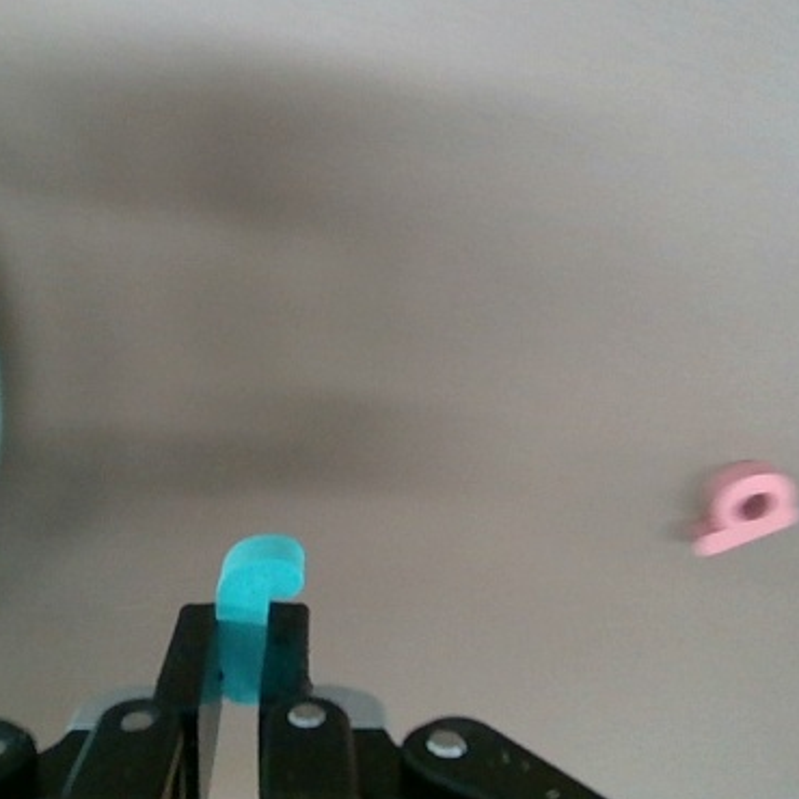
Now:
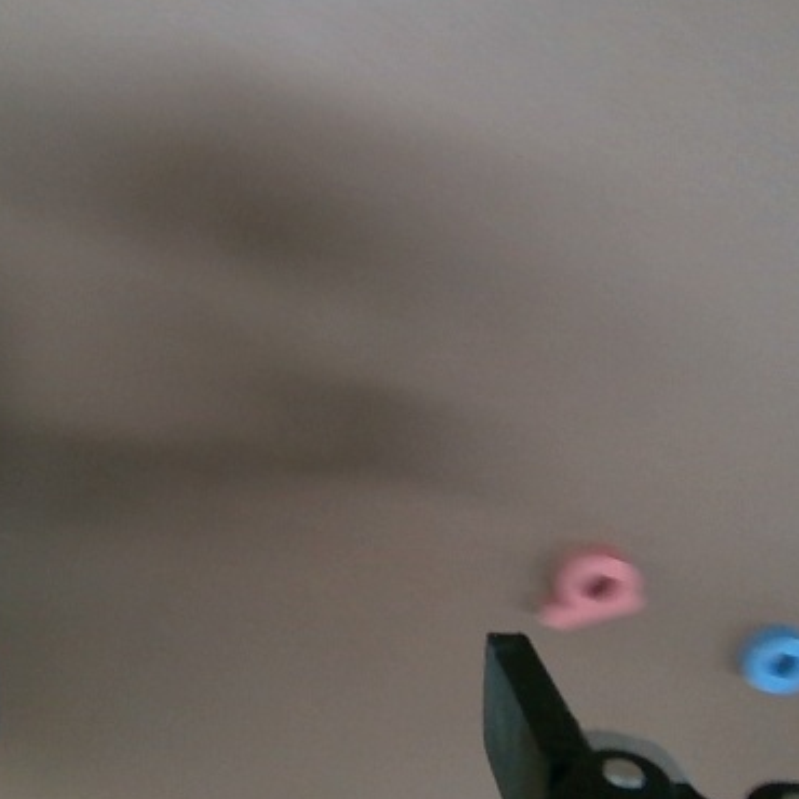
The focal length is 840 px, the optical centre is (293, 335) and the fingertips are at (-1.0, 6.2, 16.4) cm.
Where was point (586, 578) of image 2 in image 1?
[739, 497]
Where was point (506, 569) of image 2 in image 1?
[653, 501]
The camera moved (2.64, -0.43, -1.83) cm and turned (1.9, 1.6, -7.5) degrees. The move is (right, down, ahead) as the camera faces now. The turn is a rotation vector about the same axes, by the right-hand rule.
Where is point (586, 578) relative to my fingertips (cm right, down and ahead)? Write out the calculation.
In image 1: (739, 497)
Lens distortion: small
Without the rotation = (739, 497) rotated by (-1.9, -1.6, 7.5) degrees = (686, 579)
Shift in x = 686 - 586 = 100 px
Pixels from centre = 686 - 293 = 393 px
Depth = (focal length * move right - pixels from centre * move ahead) / shift = (840 * 2.64 - 393 * (-1.83)) / 100 = (2217.6 - (-719.19)) / 100 = 2936.79 / 100 = 29.4 cm
Right of the camera = (x - centre x) * depth / focal length = (586 - 293) * 29.4 / 840 = 10.3 cm
Down from the camera = (y - centre y) * depth / focal length = (578 - 335) * 29.4 / 840 = 8.5 cm
Offset = (right, down, depth) - fingertips = (10.3, 8.5, 29.4) - (-1.0, 6.2, 16.4) = (11.3, 2.3, 13.0) cm
Between the fingers? no
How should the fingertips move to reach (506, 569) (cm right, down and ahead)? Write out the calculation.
In image 1: (653, 501)
Lens distortion: small
Without the rotation = (653, 501) rotated by (-1.9, -1.6, 7.5) degrees = (602, 572)
Shift in x = 602 - 506 = 96 px
Pixels from centre = 602 - 293 = 309 px
Depth = (focal length * move right - pixels from centre * move ahead) / shift = (840 * 2.64 - 309 * (-1.83)) / 96 = (2217.6 - (-565.47)) / 96 = 2783.07 / 96 = 29.0 cm
Right of the camera = (x - centre x) * depth / focal length = (506 - 293) * 29.0 / 840 = 7.4 cm
Down from the camera = (y - centre y) * depth / focal length = (569 - 335) * 29.0 / 840 = 8.1 cm
Offset = (right, down, depth) - fingertips = (7.4, 8.1, 29.0) - (-1.0, 6.2, 16.4) = (8.4, 1.9, 12.6) cm
Between the fingers? no
